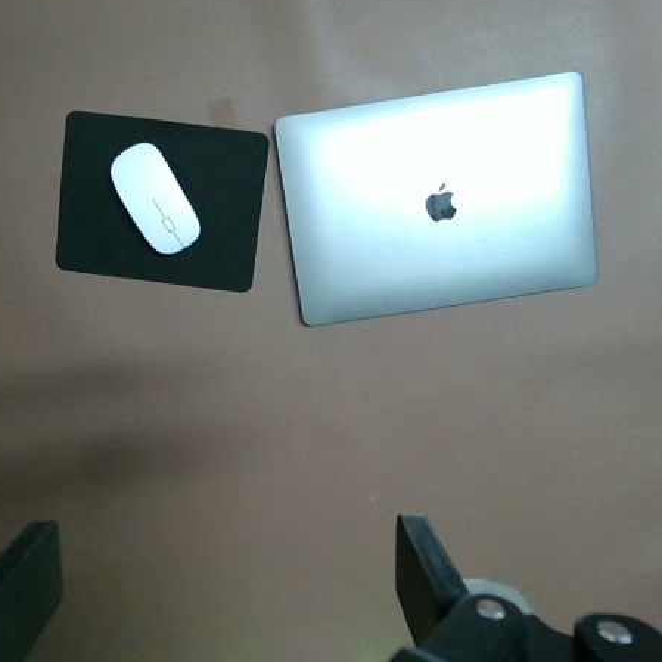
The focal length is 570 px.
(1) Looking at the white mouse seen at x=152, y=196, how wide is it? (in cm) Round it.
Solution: About 6 cm
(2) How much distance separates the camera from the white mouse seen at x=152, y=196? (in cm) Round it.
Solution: About 57 cm
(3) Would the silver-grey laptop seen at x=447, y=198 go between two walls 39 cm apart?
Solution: Yes
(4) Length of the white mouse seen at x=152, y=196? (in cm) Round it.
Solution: About 11 cm
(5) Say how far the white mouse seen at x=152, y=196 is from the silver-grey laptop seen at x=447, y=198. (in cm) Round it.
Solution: About 29 cm
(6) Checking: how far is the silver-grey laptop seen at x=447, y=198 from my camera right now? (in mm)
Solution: About 572 mm
